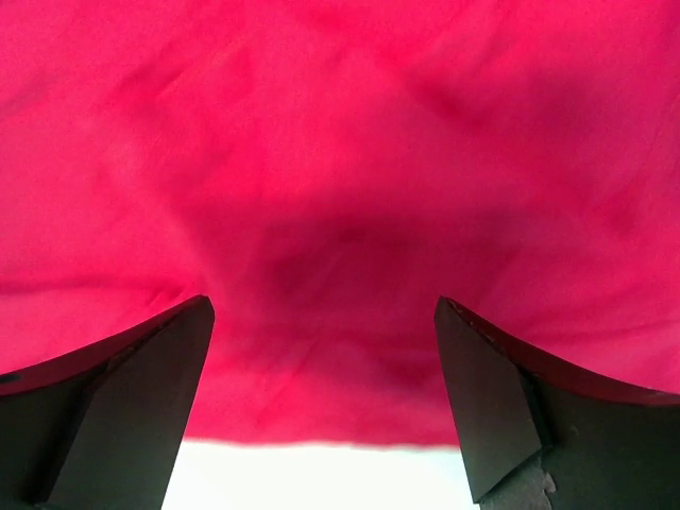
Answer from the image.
From the end effector fingertips to the red cloth seen at x=322, y=165 it is 62 millimeters.
